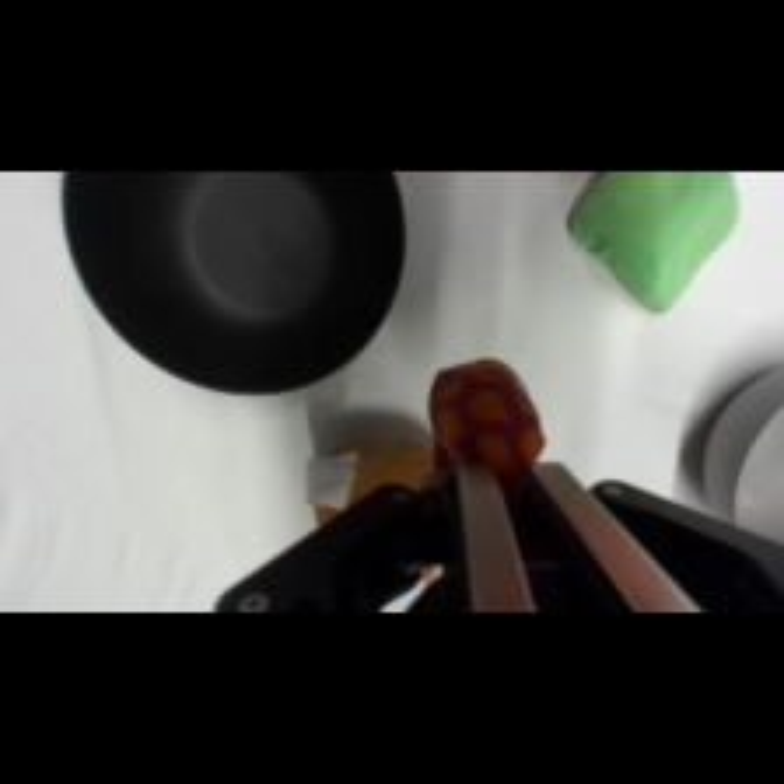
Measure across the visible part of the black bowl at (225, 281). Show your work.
Physical size ≈ 16.8 cm
Opposite edges: (85, 283), (397, 283)
Size in pixels = 397 − 85 = 312 px
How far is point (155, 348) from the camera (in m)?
0.24
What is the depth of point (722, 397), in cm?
34.7
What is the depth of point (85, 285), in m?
0.22
